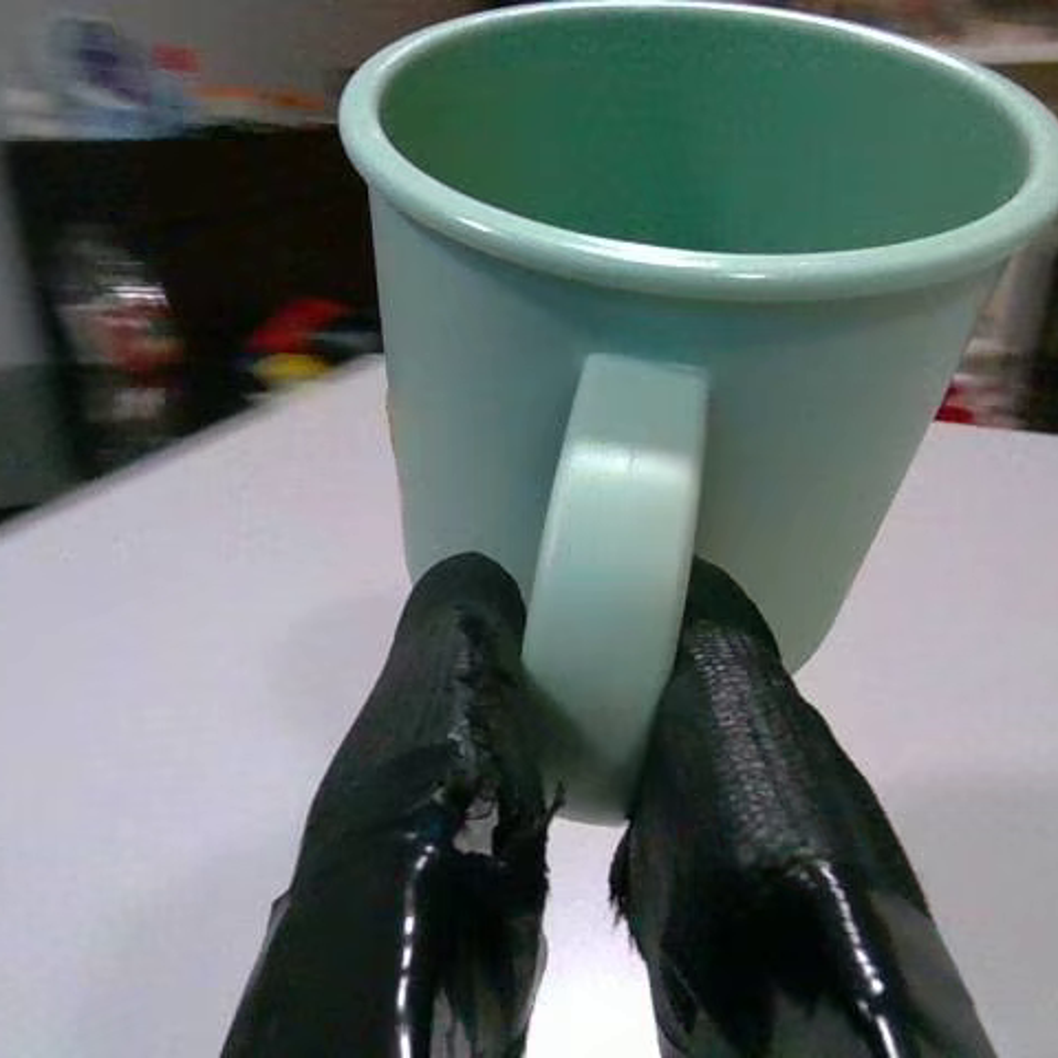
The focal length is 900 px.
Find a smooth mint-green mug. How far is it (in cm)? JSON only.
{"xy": [708, 329], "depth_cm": 8.2}
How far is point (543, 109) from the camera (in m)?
0.14
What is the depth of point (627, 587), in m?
0.07
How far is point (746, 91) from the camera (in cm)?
13.9
